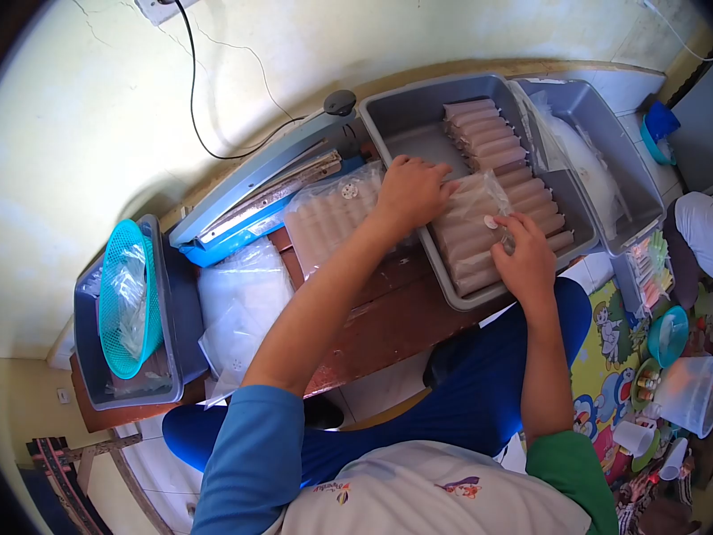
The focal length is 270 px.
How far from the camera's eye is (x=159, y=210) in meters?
0.552

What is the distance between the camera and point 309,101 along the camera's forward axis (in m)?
0.455

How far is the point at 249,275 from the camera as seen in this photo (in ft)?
1.693

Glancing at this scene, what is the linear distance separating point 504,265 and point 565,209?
221 millimetres

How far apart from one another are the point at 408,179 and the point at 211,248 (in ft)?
1.272

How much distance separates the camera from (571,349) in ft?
1.112

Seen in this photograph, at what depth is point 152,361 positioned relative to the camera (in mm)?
467

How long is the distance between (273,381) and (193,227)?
321 mm

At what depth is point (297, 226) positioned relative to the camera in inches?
16.76

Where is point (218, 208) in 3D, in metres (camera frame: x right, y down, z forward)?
(-0.232, -0.100, 0.412)

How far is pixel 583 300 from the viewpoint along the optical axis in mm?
338

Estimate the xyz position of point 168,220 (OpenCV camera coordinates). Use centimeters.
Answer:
(-44.0, -11.4, 52.3)

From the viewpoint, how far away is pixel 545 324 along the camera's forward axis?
28.4 centimetres

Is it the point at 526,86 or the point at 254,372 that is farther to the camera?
the point at 526,86

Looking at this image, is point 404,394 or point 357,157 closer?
point 357,157

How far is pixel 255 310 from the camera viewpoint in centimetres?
50.2

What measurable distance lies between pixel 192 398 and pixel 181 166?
0.497 metres

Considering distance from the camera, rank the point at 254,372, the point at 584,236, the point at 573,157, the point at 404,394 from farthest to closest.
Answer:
the point at 404,394 → the point at 573,157 → the point at 584,236 → the point at 254,372

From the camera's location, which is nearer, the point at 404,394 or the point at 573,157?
the point at 573,157

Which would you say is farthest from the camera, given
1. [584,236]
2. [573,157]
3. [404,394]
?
[404,394]

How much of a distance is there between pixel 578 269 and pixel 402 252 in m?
0.698

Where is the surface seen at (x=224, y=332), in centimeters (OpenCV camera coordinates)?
(-26.9, 12.9, 49.9)

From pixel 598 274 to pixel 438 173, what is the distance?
826 mm
